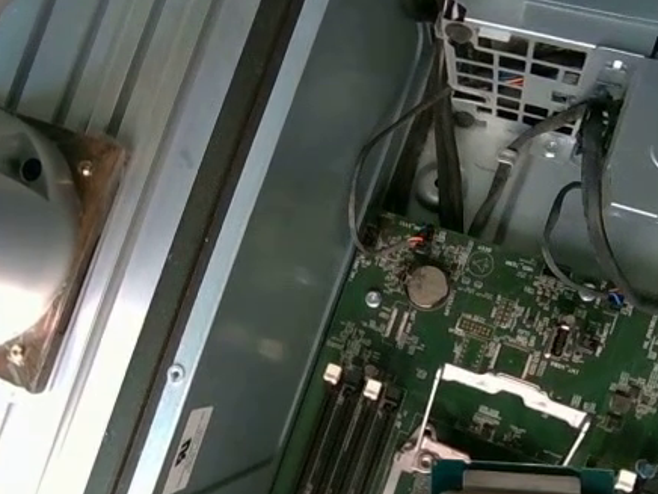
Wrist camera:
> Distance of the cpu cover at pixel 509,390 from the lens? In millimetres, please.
around 267mm
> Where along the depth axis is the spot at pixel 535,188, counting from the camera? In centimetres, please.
around 29.4cm
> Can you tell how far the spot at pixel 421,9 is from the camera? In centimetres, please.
around 25.8cm
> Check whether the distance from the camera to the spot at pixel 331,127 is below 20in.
yes
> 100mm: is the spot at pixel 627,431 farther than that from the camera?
yes
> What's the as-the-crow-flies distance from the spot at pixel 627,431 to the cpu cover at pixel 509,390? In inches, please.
around 2.1in
